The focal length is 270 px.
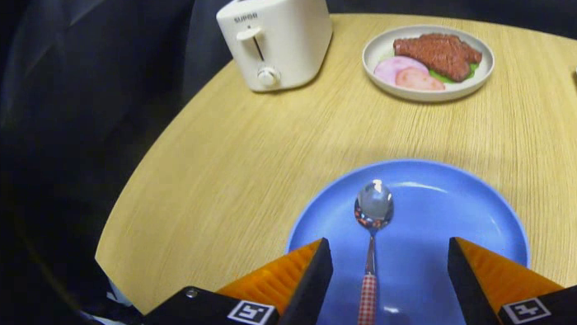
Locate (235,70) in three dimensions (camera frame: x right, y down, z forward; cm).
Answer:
(-12.3, -20.9, 53.1)

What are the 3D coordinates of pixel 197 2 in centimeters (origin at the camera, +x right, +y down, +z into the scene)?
(-35.2, -54.1, 68.6)

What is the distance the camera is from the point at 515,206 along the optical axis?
0.185 metres

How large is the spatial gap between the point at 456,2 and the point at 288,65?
18.88 inches

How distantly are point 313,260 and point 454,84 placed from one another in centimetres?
32.5

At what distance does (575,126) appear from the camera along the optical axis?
0.187 m

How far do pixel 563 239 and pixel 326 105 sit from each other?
0.345 metres

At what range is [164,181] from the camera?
1.294ft

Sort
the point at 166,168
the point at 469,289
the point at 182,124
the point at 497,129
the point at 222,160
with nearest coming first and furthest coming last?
the point at 469,289
the point at 497,129
the point at 222,160
the point at 166,168
the point at 182,124

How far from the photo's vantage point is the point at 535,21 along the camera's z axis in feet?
1.121

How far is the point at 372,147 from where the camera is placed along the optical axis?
296 millimetres

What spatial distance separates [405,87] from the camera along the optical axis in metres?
0.314

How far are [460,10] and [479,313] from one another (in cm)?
70.8

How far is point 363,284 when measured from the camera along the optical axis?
7.33 inches

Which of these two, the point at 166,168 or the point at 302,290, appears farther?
the point at 166,168

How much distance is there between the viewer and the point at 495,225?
6.86 inches

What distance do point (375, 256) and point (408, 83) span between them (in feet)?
0.833

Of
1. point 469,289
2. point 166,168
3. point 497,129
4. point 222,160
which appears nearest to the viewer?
point 469,289

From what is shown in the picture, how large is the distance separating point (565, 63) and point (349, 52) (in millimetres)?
405

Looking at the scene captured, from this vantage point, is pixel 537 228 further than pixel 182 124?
No

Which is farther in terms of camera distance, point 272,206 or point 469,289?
point 272,206

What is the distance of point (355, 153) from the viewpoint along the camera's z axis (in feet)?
0.978

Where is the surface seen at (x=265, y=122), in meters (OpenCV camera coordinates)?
(-0.036, -0.064, 0.389)
